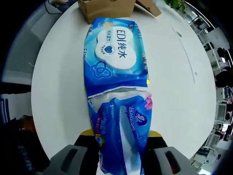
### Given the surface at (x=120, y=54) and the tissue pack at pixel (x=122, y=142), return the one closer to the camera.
tissue pack at pixel (x=122, y=142)

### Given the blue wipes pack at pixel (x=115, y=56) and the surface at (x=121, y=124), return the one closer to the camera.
surface at (x=121, y=124)

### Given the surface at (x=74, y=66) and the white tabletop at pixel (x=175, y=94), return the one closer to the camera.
surface at (x=74, y=66)

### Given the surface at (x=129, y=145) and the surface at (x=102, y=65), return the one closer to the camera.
surface at (x=129, y=145)

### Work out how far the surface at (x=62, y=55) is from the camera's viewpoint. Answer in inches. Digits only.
5.3

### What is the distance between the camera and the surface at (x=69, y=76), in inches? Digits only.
5.3

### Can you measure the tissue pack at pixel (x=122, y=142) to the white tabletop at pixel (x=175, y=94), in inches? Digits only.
7.2

